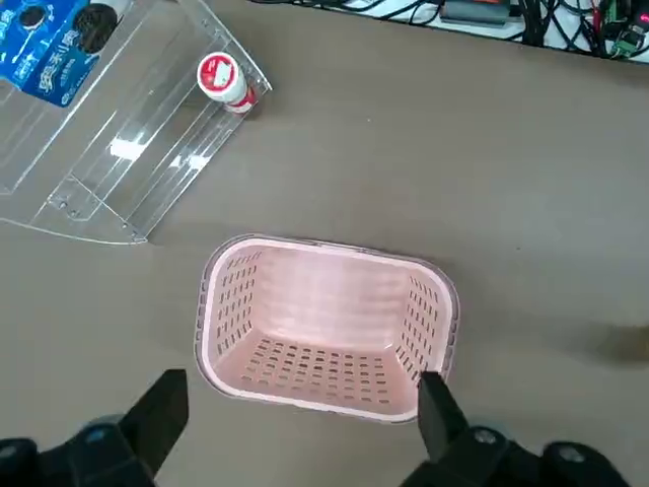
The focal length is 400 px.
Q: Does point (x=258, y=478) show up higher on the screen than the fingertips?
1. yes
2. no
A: 2
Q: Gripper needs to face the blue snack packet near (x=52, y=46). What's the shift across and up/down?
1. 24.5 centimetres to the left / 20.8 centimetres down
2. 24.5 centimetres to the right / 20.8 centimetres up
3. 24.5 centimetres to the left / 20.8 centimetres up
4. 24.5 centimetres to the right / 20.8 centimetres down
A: 3
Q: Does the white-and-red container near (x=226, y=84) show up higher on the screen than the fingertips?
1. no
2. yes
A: 2
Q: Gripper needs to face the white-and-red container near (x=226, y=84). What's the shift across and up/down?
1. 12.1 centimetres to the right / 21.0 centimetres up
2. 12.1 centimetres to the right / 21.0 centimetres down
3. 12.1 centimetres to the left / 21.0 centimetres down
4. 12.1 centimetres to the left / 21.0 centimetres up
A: 4
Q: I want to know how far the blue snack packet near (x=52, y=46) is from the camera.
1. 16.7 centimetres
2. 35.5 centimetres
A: 2
